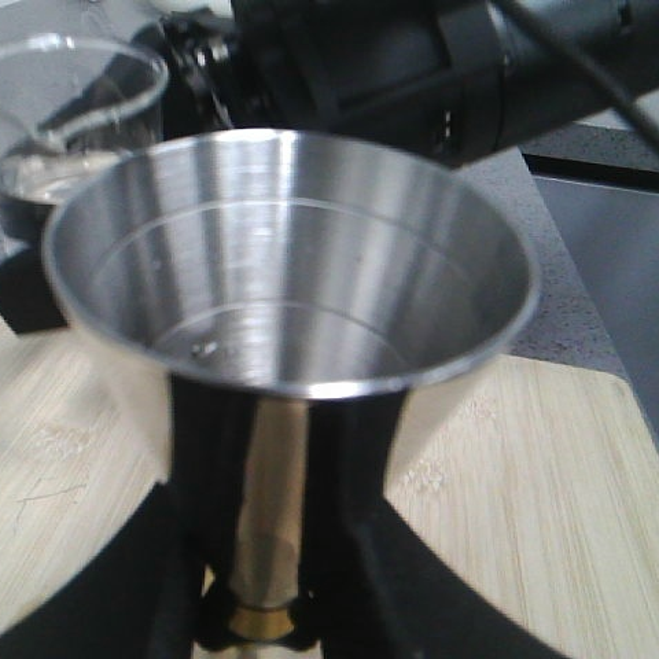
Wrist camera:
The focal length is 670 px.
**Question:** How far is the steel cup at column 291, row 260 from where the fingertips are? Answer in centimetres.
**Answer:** roughly 4.7 centimetres

